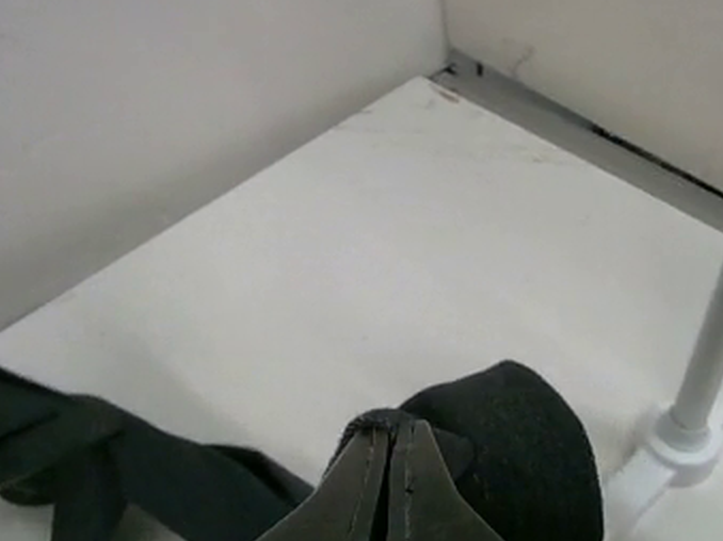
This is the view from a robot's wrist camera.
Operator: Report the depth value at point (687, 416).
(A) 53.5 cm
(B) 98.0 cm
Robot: A
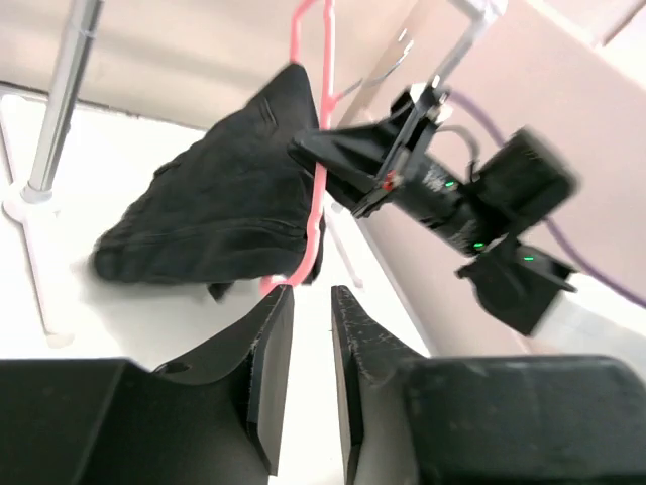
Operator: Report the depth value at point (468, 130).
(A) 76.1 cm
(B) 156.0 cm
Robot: A
